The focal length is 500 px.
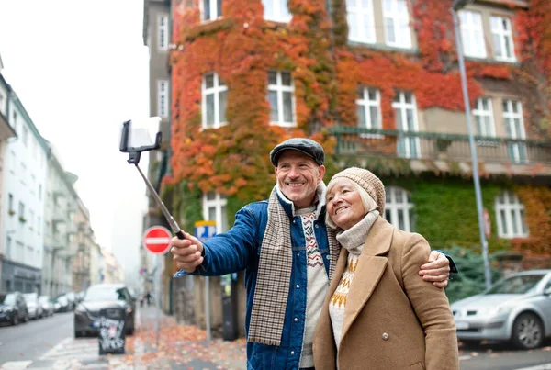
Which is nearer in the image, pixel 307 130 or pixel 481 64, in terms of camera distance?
pixel 307 130

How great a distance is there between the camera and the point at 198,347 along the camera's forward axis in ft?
37.8

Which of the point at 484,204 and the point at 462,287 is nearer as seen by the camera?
the point at 462,287

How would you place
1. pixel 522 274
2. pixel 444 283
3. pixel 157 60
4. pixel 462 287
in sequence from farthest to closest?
pixel 157 60 → pixel 462 287 → pixel 522 274 → pixel 444 283

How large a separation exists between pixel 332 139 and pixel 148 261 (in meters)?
58.5

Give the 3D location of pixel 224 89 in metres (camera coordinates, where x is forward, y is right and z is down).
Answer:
(16.05, -1.63, -3.05)

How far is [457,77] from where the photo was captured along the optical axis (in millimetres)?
19266

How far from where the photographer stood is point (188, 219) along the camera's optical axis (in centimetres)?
1546

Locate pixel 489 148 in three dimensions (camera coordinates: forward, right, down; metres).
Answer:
(18.59, 7.91, -1.36)

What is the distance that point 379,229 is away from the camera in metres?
2.64

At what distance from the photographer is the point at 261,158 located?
15.0m

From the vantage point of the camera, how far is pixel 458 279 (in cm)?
1473

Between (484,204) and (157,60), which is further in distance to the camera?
(157,60)

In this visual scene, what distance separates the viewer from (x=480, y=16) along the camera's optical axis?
68.2 feet

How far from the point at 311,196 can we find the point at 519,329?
8569 millimetres

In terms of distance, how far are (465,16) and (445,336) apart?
20.9 meters

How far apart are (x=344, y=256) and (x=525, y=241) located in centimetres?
1776

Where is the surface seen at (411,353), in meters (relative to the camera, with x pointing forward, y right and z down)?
(2.36, 0.64, 0.79)

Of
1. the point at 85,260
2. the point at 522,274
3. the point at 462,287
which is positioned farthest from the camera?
the point at 85,260

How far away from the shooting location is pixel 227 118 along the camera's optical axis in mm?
15484

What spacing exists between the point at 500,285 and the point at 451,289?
3.11 meters

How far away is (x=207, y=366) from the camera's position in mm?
8680

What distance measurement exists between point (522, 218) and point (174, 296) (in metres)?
15.2
